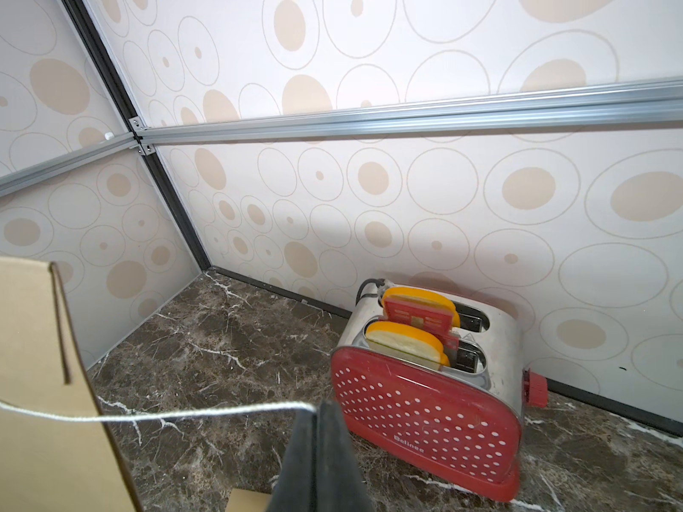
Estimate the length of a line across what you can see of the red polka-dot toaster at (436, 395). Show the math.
True span ≈ 24.7 cm
Endpoints: (407, 461), (479, 302)
Apparent span = √((479 - 407)² + (461 - 302)²) = 175 px
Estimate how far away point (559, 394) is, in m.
0.48
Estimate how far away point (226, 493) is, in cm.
45.9
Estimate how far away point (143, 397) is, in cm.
62.8
